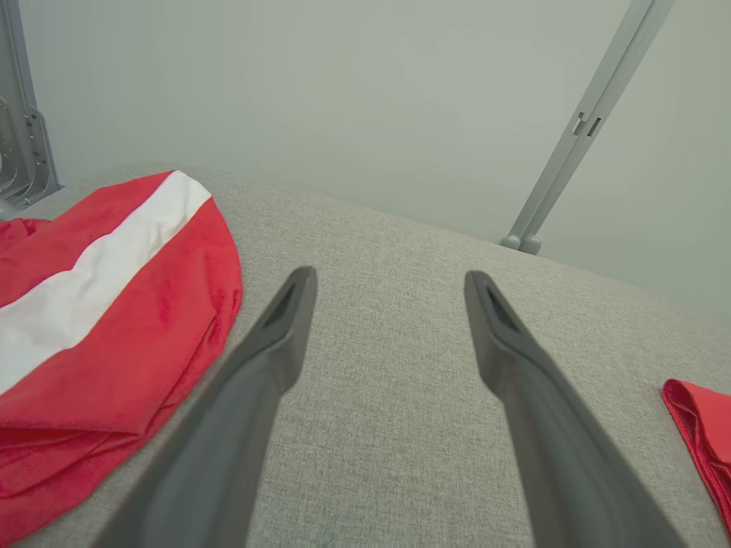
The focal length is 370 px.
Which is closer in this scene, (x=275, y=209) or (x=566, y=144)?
(x=275, y=209)

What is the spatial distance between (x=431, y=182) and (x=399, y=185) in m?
0.061

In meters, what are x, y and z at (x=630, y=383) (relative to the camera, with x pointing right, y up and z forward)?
(0.210, -0.088, 0.287)

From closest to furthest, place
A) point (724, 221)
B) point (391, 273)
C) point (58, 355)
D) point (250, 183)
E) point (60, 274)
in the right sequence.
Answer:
point (58, 355)
point (60, 274)
point (391, 273)
point (250, 183)
point (724, 221)

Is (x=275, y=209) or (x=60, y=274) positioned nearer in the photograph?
(x=60, y=274)

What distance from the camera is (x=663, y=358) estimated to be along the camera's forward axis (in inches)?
12.90

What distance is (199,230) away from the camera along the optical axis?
0.958 feet

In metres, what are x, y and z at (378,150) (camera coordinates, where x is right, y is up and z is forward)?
(0.023, 0.225, 0.669)

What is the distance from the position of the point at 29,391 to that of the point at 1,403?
0.012 meters

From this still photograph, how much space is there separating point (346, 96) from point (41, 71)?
1.762 feet

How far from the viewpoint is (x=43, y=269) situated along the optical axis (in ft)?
0.694

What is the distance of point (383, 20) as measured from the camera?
1.800 feet

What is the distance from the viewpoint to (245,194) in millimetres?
385

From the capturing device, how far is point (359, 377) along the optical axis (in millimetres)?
238

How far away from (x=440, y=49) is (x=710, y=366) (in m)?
0.541

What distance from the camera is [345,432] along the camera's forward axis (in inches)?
8.26

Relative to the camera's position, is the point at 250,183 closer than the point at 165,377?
No

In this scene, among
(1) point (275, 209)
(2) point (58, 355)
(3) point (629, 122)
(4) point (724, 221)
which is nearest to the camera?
(2) point (58, 355)

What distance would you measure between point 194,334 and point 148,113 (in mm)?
625

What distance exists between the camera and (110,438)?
0.551 ft

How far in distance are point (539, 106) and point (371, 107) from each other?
0.283 m

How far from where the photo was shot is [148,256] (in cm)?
24.8

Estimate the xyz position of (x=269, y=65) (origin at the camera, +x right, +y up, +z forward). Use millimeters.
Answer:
(-156, 342, 599)
